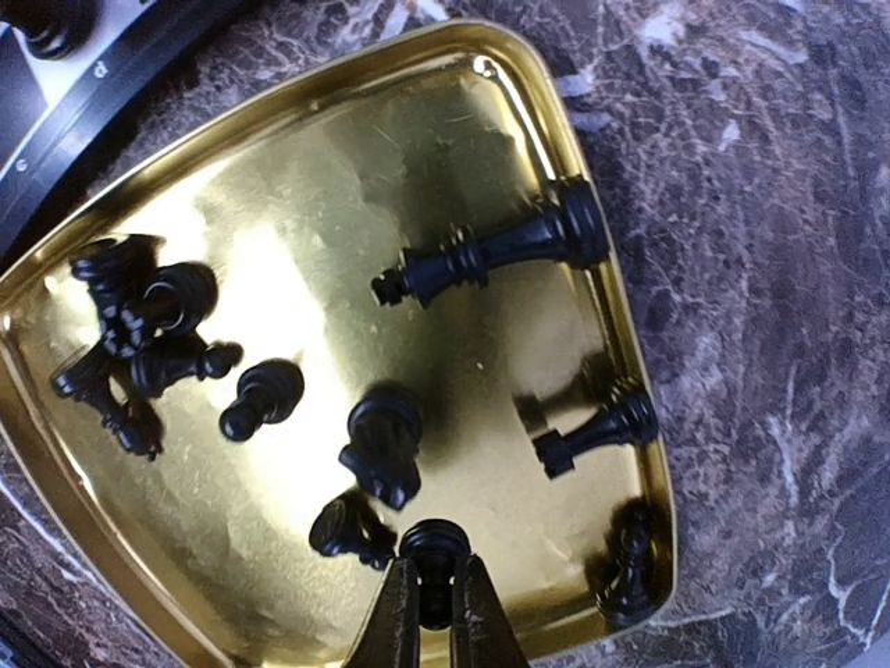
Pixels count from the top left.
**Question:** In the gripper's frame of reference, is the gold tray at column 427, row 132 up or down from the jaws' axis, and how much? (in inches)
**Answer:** You'd move 3in up.

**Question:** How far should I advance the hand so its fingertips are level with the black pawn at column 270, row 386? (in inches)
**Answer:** 1in along the approach axis.

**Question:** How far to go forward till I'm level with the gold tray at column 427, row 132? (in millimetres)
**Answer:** Still 42mm.

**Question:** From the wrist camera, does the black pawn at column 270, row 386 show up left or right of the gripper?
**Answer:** Confirmed: left.

